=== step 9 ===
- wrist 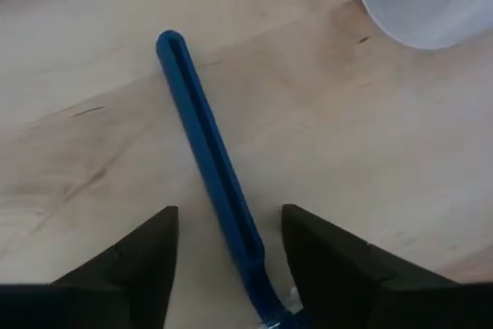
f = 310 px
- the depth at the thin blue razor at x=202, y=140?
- 111 millimetres
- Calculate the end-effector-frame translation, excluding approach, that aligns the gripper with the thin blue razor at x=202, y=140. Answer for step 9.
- 11 millimetres to the left, 23 millimetres up
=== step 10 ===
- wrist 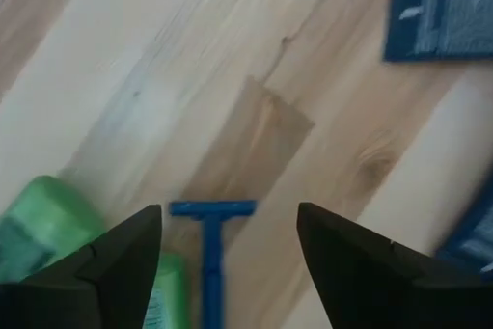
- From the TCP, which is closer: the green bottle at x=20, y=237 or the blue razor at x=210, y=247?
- The blue razor
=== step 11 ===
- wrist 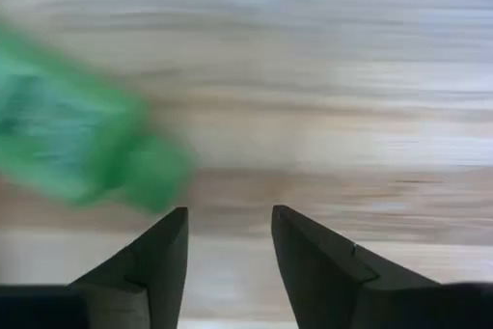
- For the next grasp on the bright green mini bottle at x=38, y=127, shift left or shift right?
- Left
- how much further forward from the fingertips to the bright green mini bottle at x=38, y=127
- 5 millimetres
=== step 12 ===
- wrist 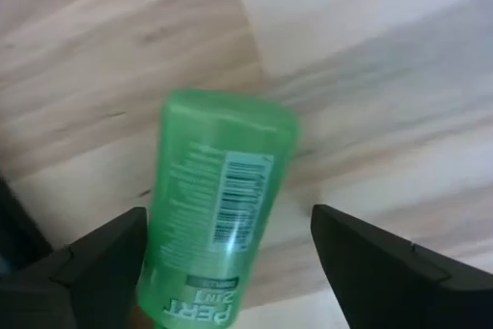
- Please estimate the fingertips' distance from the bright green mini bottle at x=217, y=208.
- 24 millimetres
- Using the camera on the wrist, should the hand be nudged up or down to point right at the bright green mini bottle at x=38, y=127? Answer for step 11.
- Up
